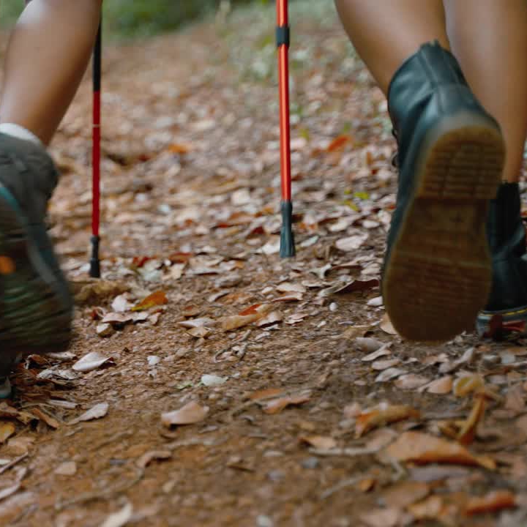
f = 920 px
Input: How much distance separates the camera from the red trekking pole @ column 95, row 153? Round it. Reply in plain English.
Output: 53 inches.
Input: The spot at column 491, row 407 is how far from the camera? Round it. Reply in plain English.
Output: Maybe 32 inches.
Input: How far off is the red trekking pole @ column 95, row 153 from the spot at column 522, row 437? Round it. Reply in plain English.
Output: They're about 30 inches apart.
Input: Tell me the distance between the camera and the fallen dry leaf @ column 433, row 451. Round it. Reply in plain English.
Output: Roughly 30 inches from the viewpoint.
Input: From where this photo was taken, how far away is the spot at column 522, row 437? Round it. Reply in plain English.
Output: Approximately 30 inches.
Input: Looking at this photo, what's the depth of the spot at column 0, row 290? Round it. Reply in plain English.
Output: Somewhere near 32 inches.
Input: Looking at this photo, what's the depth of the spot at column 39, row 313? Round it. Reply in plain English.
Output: Somewhere near 32 inches.
